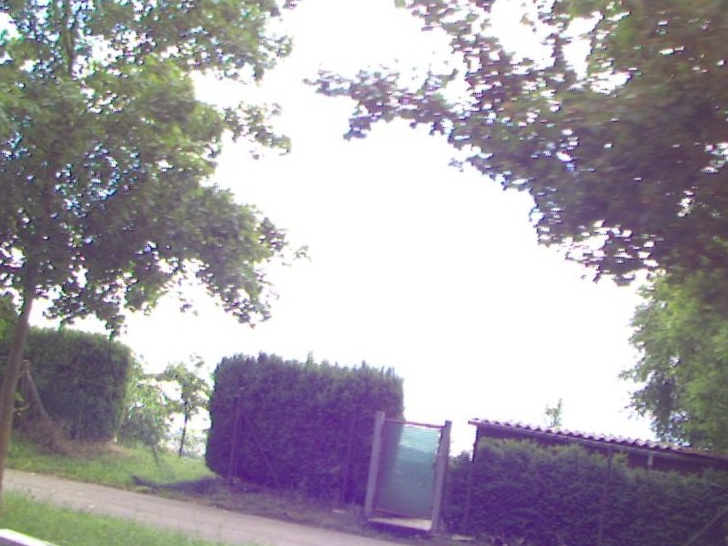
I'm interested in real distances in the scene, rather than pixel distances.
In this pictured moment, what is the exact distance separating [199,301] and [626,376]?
13404mm

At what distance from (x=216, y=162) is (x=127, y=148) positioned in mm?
1363

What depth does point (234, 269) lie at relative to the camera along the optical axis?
8.90 m

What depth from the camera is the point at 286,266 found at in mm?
10588

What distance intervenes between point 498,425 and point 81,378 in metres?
8.34

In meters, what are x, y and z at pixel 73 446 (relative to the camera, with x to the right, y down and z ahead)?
(-5.63, 3.22, 18.80)

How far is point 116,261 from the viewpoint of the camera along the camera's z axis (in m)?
9.77

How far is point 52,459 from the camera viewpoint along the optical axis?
1815 centimetres

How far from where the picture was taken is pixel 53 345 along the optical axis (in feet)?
64.8

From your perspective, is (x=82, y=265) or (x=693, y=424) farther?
(x=693, y=424)

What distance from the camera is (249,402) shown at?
16.9m

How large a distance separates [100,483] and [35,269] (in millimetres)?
8850

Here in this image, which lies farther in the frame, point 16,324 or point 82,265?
point 16,324

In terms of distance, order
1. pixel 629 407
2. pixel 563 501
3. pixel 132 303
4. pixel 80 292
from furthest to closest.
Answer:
pixel 629 407, pixel 563 501, pixel 132 303, pixel 80 292

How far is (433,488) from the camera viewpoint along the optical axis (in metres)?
15.4

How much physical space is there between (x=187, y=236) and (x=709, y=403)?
10488 millimetres

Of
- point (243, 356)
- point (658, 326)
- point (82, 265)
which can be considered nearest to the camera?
point (82, 265)

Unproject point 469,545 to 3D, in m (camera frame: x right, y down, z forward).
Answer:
(1.61, 3.98, 14.67)

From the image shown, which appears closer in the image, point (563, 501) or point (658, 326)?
point (563, 501)

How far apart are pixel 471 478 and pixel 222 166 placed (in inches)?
320

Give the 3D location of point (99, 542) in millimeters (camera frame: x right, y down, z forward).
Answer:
(-2174, 2119, 7868)

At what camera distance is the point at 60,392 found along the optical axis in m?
19.5

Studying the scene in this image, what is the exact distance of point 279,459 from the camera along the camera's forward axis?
16464 mm
